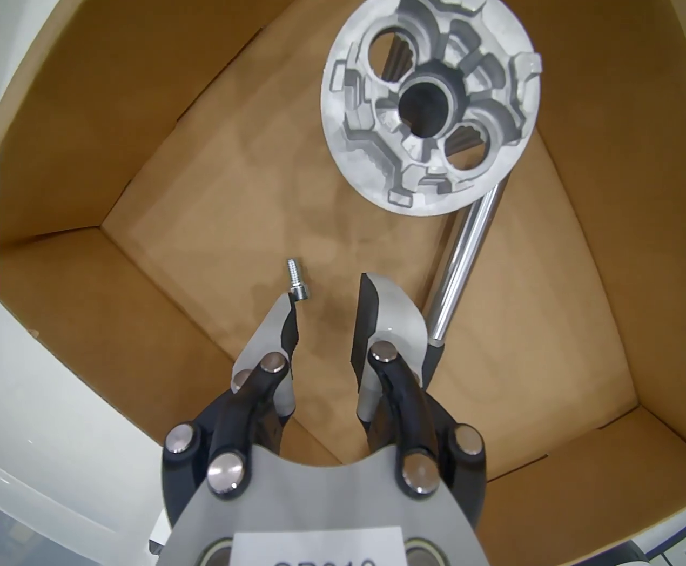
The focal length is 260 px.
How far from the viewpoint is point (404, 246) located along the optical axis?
0.140m

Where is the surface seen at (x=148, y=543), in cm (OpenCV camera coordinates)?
(-21.4, 28.8, 25.6)

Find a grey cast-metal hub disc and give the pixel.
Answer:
[430,106]

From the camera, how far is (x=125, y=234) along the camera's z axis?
137mm

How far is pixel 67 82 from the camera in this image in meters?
0.062

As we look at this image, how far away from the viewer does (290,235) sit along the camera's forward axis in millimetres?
140

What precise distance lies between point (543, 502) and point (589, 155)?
0.215 meters

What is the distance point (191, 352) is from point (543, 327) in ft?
0.681

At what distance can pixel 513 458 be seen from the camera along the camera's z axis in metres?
0.188

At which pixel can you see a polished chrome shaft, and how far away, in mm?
[465, 251], 128 mm

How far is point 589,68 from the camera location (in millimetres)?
72

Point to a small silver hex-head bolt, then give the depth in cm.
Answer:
(296,279), 13.9 cm

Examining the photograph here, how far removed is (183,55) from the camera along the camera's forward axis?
8.6 centimetres

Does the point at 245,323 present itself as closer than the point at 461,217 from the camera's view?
No

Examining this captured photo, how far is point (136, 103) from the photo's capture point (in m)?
0.088

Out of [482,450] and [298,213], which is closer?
[482,450]

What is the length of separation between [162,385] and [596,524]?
0.857 ft

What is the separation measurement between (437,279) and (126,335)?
0.526ft

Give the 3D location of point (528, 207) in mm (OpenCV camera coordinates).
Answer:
(95, -38, 131)

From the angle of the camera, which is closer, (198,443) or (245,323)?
(198,443)
